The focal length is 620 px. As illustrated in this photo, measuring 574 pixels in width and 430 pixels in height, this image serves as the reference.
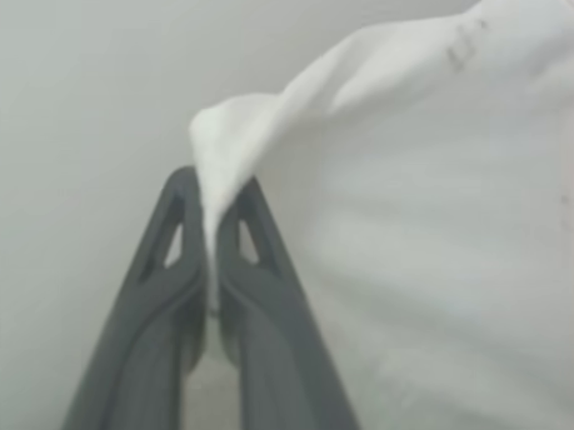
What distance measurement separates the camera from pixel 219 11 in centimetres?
54.9

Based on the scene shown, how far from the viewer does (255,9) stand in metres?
0.558

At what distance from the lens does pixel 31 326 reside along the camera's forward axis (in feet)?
2.066

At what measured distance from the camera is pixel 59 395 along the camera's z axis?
2.220ft

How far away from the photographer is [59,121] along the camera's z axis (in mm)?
546

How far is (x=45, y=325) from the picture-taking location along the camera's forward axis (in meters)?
0.633
